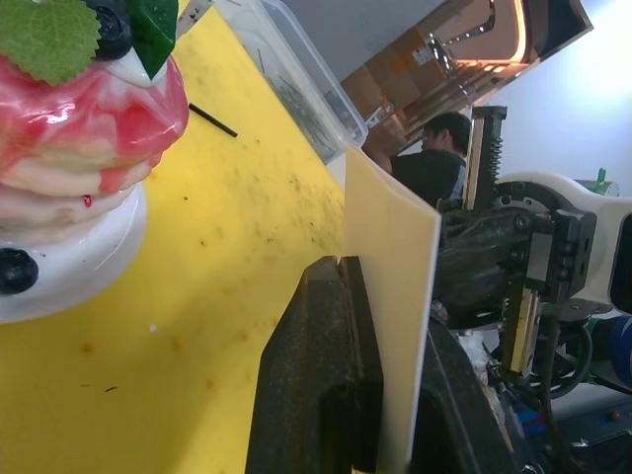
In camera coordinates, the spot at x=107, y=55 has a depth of 10 cm.
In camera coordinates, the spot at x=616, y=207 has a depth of 15 cm.
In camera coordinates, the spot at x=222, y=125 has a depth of 29 cm.
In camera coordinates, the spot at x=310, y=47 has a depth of 53 cm.
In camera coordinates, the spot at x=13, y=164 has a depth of 9 cm.
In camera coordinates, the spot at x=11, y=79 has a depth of 8 cm.
